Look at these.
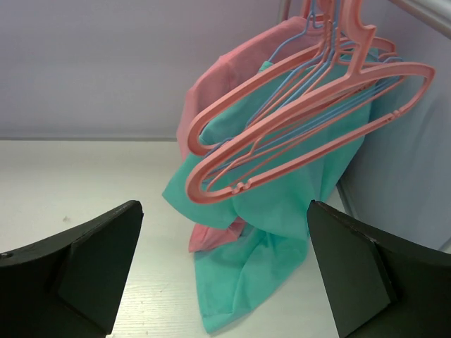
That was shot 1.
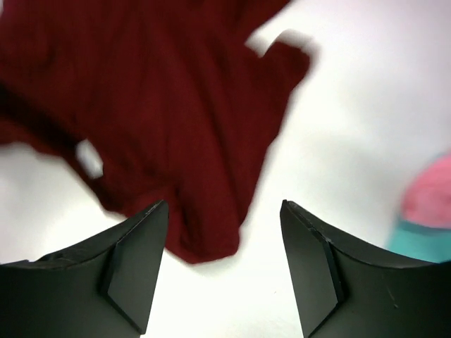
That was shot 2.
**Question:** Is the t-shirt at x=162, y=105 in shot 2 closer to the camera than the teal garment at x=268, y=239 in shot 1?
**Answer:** yep

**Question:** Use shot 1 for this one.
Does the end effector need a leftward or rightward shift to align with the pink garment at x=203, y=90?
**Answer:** left

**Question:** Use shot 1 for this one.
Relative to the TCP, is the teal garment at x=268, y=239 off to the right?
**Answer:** yep

